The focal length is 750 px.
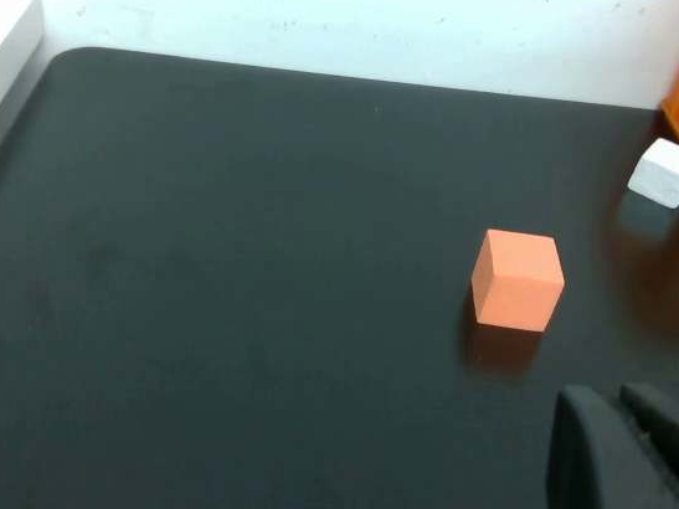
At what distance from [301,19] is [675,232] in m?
0.311

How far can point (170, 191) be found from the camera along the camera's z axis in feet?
1.510

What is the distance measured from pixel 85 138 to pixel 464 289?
266 mm

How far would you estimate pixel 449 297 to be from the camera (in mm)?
420

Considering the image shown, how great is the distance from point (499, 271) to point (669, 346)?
0.358 feet

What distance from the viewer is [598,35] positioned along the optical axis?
589 mm

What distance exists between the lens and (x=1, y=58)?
20.40 inches

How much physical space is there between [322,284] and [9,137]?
0.235 metres

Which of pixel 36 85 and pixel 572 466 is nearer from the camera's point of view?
pixel 572 466

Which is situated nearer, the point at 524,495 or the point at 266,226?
the point at 524,495

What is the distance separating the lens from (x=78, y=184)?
45.4 centimetres

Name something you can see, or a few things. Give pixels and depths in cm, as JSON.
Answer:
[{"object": "table", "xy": [238, 317], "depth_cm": 38.6}]

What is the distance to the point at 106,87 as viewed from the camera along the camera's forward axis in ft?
1.793

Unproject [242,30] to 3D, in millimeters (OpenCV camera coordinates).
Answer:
(-76, -176, 586)

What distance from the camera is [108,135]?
49.8 centimetres

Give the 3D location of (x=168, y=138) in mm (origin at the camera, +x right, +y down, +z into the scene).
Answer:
(-116, -79, 505)

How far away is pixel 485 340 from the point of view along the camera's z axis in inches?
15.68

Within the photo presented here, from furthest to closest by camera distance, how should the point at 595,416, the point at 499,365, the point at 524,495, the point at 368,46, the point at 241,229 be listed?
1. the point at 368,46
2. the point at 241,229
3. the point at 499,365
4. the point at 524,495
5. the point at 595,416
